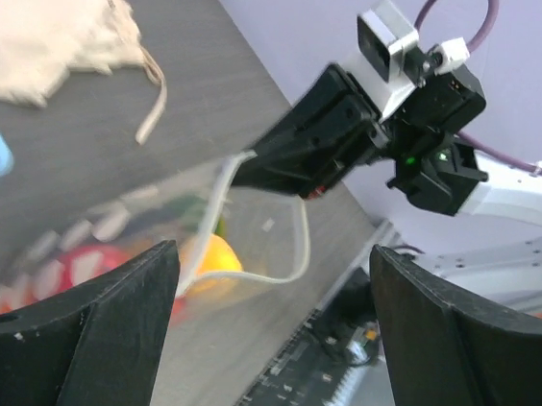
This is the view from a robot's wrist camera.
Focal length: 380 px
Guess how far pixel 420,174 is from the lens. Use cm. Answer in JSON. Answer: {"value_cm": 35.9}
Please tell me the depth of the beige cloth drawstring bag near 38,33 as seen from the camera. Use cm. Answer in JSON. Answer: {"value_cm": 45.4}
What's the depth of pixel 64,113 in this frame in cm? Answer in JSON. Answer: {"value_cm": 47.6}
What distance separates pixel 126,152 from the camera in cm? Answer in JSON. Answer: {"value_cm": 50.9}
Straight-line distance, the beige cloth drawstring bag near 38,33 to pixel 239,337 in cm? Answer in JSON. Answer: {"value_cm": 44.9}
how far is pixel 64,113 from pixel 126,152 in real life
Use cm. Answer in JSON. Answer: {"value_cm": 8.5}
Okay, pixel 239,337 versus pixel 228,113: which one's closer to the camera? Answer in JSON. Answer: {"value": "pixel 239,337"}
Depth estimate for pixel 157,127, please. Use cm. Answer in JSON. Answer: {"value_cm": 56.3}
